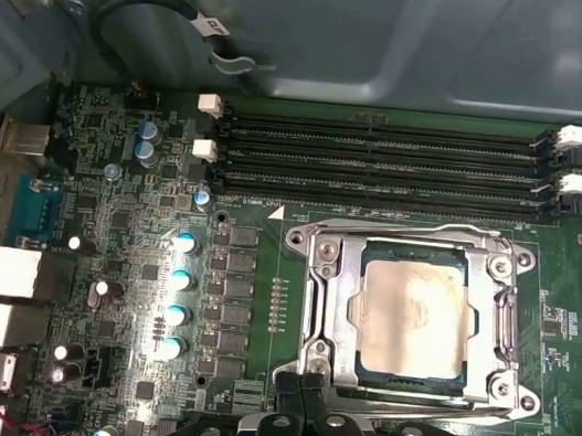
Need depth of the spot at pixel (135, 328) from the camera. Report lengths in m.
~0.171 m
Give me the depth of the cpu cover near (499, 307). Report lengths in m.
~0.174 m
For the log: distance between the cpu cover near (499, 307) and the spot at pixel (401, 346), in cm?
~4.3 cm
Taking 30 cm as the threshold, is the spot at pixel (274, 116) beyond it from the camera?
No
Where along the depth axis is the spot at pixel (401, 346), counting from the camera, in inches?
~6.6 in
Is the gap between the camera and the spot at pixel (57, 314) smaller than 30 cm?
Yes
